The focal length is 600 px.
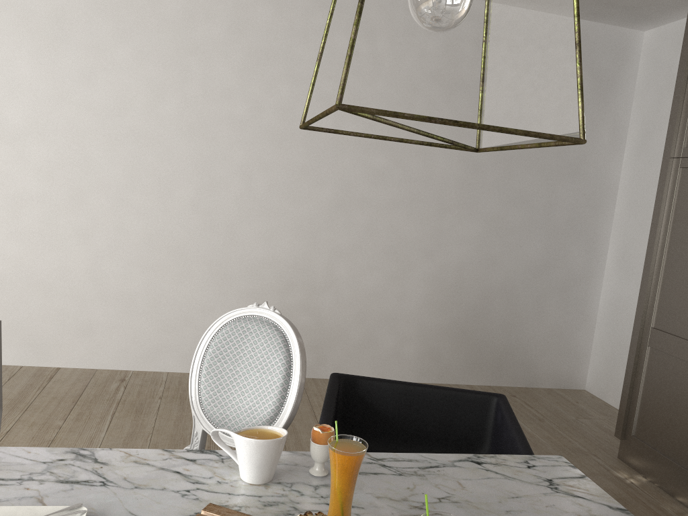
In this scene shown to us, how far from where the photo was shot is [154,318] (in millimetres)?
3424

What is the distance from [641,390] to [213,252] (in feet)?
7.69

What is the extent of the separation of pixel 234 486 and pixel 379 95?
9.06ft

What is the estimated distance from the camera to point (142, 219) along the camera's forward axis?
10.9ft

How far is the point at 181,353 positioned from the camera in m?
3.48

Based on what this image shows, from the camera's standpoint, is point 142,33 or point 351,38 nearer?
point 351,38

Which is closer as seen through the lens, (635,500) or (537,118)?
(537,118)

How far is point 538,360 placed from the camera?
3.97 metres

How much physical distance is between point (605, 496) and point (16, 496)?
1.18m

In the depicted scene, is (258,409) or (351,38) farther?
(258,409)

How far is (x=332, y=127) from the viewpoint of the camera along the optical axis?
11.4 ft

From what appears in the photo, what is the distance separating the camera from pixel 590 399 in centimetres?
387

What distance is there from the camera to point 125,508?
1.05 m

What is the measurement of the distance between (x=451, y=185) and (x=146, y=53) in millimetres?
1904

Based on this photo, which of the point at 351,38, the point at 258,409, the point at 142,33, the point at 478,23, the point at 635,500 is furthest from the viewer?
the point at 478,23

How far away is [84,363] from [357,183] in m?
1.88

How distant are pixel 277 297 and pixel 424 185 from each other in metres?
1.12

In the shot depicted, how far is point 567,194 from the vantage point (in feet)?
12.6

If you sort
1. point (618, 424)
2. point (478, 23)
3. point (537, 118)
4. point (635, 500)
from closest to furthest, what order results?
point (537, 118) → point (635, 500) → point (618, 424) → point (478, 23)

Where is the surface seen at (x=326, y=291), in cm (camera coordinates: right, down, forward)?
(-10, 20, 361)

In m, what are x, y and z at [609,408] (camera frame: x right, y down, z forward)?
(1.67, 0.94, 3.74)

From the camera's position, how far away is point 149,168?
330 centimetres

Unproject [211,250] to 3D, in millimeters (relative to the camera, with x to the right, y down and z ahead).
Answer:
(-765, -45, 3436)
